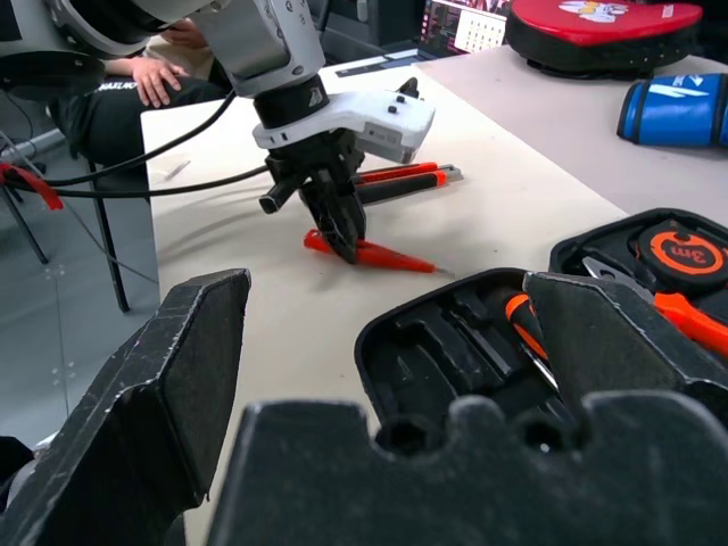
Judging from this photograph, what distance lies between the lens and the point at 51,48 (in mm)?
254

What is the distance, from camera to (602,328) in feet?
0.242

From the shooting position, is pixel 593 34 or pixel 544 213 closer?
pixel 544 213

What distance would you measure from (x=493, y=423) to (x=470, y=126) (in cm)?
50.8

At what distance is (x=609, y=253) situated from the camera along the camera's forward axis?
1.016 feet

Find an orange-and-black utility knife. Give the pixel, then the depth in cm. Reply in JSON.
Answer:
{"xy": [399, 180], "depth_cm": 41.6}

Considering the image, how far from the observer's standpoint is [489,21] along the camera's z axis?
35.88 inches

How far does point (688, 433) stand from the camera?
4.8 cm

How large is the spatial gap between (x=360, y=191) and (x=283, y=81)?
14.8 centimetres

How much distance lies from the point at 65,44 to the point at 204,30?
80 millimetres

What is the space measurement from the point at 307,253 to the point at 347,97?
0.125m

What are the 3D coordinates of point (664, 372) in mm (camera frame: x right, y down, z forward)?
(41, 14, 60)

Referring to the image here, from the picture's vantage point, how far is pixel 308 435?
0.156 feet

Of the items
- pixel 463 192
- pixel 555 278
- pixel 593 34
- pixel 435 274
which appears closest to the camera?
pixel 555 278

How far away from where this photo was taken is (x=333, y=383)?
0.892 feet

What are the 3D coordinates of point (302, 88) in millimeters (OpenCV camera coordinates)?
(-35, -112, 278)

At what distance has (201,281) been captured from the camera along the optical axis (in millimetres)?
80

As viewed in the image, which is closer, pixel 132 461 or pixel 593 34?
pixel 132 461
